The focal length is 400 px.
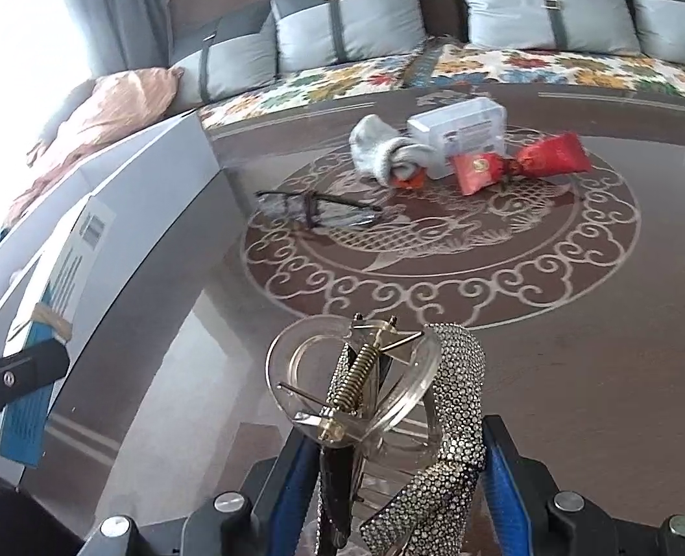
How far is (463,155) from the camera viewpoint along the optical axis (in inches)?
13.17

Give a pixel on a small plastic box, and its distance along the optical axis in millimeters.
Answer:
[460,128], 331 millimeters

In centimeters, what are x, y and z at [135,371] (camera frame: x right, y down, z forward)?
(-17.0, 7.0, 28.6)

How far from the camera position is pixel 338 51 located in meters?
1.24

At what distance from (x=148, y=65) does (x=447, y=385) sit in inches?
81.55

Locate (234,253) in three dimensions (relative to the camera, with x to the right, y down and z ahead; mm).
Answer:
(-101, -24, 364)

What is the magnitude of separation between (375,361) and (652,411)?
6.16 inches

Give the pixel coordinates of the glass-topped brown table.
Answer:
[680, 332]

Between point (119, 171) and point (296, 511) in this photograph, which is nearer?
point (296, 511)

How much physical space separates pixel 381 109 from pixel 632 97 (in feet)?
1.28

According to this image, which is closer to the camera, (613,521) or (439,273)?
(613,521)

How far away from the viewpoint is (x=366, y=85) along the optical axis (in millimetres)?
943

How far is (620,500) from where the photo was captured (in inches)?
4.93

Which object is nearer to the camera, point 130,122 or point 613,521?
point 613,521

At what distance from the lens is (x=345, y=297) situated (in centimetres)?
27.5

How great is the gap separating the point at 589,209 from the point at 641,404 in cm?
17.7

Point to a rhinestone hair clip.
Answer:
(422, 450)

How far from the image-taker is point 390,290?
267 mm

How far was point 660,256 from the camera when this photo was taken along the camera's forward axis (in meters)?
0.22

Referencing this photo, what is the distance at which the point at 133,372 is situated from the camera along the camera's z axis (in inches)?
11.26

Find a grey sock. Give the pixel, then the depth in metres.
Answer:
(382, 151), 0.336 metres
